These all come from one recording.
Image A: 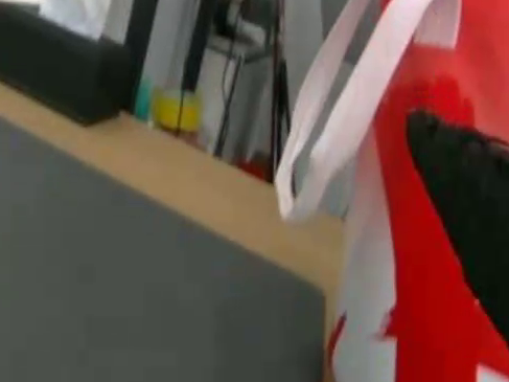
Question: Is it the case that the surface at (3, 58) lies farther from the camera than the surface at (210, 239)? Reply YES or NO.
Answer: YES.

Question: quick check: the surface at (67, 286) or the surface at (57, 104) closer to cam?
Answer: The surface at (67, 286).

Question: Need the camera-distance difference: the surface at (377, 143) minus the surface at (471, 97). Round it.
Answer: Around 0.06m.

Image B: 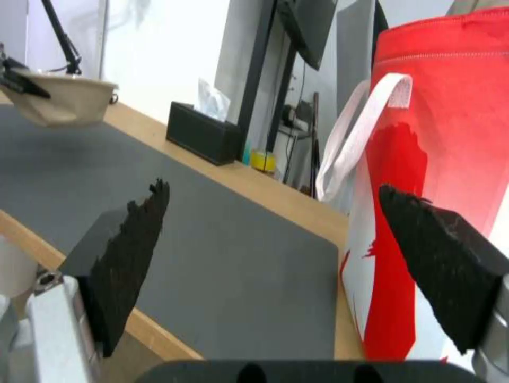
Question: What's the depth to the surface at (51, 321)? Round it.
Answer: Around 0.06m.

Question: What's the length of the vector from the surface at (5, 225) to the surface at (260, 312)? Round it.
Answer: Around 0.36m.

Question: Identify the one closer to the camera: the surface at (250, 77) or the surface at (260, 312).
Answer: The surface at (260, 312).

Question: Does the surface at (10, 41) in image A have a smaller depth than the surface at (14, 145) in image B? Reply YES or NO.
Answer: NO.

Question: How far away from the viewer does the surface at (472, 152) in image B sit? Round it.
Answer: Around 0.21m.

